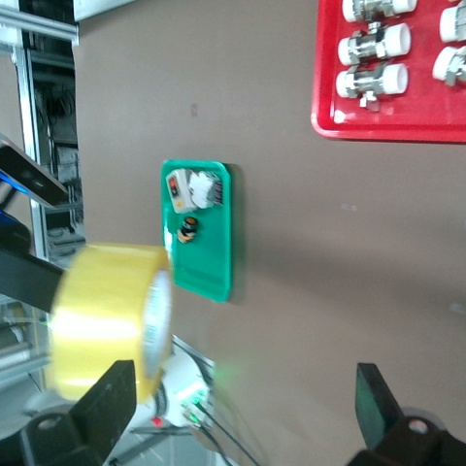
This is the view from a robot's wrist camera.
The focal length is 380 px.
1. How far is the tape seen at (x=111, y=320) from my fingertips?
It measures 10.9cm.
